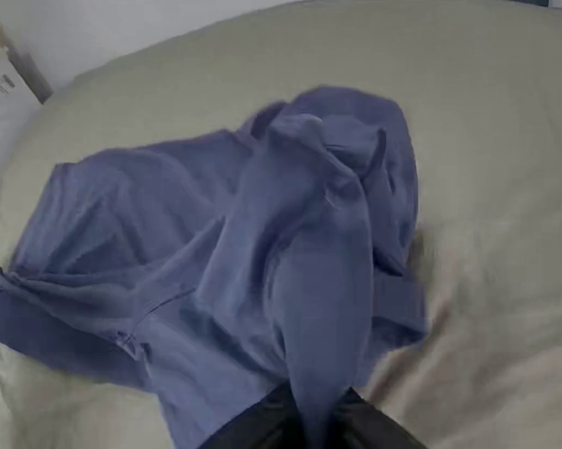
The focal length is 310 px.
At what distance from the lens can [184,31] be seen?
3.023 feet

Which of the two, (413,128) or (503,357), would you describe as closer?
(503,357)

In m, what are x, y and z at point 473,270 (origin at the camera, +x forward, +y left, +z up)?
(0.200, -0.145, -0.033)

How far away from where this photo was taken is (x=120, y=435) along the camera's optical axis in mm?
206

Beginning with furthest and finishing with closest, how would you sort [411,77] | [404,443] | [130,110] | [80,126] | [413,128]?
[80,126] → [130,110] → [411,77] → [413,128] → [404,443]

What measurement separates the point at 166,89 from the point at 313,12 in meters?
0.400

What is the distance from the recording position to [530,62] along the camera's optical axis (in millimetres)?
323

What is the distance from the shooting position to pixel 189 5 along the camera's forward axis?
840 millimetres

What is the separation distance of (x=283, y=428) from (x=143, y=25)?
1.254 metres

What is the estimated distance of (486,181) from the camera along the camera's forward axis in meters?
0.237

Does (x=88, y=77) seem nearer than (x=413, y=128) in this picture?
No

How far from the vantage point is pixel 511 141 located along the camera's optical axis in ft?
0.828

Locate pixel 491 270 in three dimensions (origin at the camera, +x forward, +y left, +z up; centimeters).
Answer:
(19.5, -15.9, -3.3)

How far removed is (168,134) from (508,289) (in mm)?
450

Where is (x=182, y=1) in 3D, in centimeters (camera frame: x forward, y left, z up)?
(83.3, 34.7, 74.0)

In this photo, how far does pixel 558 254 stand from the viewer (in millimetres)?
179

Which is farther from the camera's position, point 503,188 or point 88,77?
point 88,77

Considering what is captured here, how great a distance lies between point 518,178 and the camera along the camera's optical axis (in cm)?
22.7

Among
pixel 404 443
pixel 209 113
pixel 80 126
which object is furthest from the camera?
pixel 80 126

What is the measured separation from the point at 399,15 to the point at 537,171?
491 mm

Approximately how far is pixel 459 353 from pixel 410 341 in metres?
0.036

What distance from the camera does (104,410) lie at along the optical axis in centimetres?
22.2

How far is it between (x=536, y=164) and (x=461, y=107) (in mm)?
110
